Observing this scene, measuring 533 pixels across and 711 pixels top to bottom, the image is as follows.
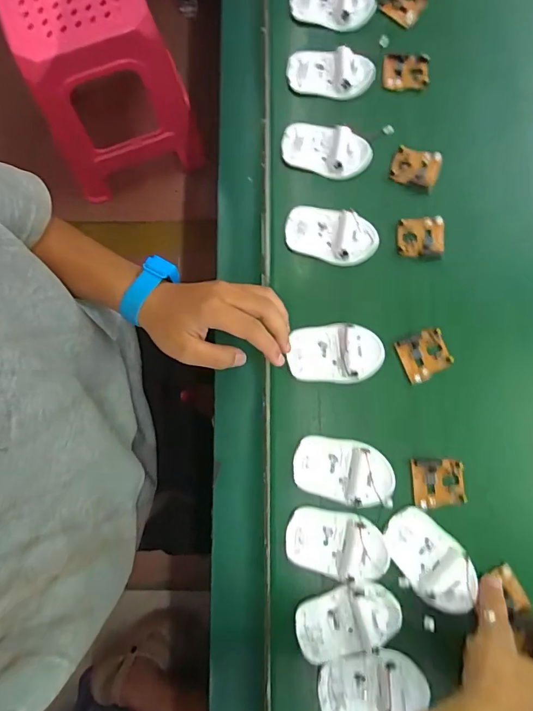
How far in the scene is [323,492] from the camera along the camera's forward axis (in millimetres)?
436

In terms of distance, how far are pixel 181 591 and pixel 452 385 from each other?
0.888 meters

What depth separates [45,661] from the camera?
27.1 cm

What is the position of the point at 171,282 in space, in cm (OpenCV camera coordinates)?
(-8.9, -7.0, 38.3)

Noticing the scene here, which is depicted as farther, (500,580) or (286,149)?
(286,149)

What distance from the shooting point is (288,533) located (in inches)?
17.01

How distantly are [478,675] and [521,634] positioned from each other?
10.9cm

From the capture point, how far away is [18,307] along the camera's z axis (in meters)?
0.320

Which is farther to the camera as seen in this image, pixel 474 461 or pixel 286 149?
pixel 474 461

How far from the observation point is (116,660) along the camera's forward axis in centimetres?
101.3

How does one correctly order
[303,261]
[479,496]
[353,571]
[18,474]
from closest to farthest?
[18,474]
[353,571]
[303,261]
[479,496]

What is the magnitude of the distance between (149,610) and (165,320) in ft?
3.436

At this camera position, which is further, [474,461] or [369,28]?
[474,461]

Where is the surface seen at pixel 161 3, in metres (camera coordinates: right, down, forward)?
(-0.357, -1.198, 1.309)

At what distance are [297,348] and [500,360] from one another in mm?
471

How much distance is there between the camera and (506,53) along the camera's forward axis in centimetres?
47.8

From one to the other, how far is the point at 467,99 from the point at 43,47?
0.882 m

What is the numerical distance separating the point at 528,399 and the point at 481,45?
1.752 feet

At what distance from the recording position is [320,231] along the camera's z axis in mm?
462

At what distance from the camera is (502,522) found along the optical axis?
75.2 cm

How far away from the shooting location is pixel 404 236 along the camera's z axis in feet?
1.530

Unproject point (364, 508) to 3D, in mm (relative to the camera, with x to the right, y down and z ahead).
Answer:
(96, 149, 436)

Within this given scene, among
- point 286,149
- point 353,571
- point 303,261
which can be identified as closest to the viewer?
point 353,571
